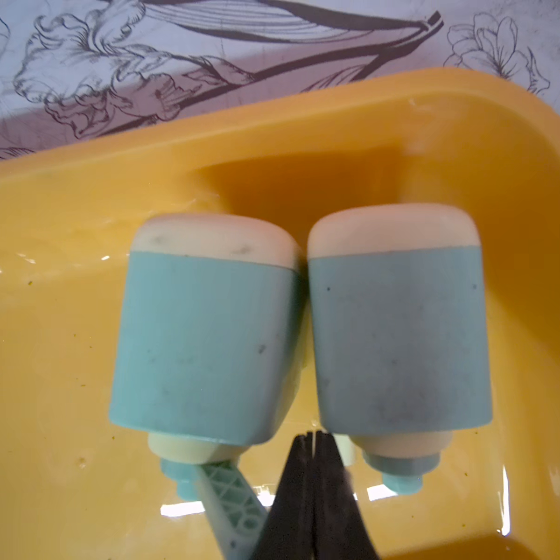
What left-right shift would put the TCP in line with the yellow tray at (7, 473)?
18 cm to the left
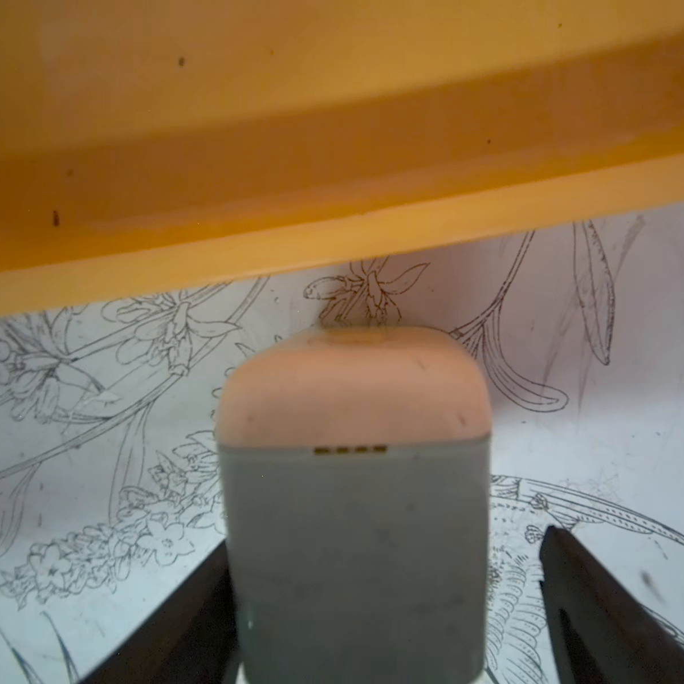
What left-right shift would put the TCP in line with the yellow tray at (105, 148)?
11 cm to the left
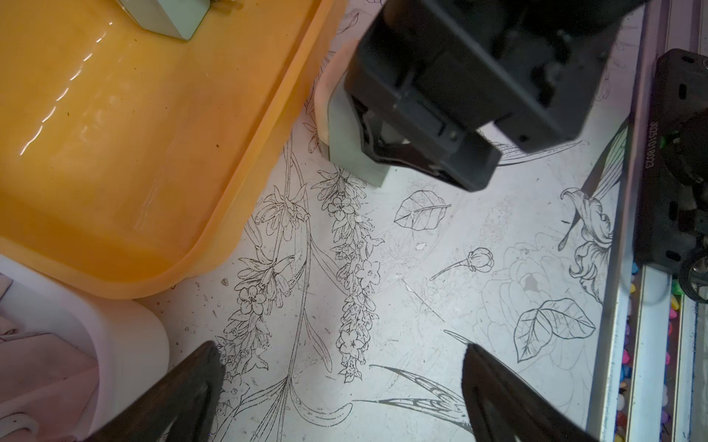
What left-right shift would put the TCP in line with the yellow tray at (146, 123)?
18 cm to the left
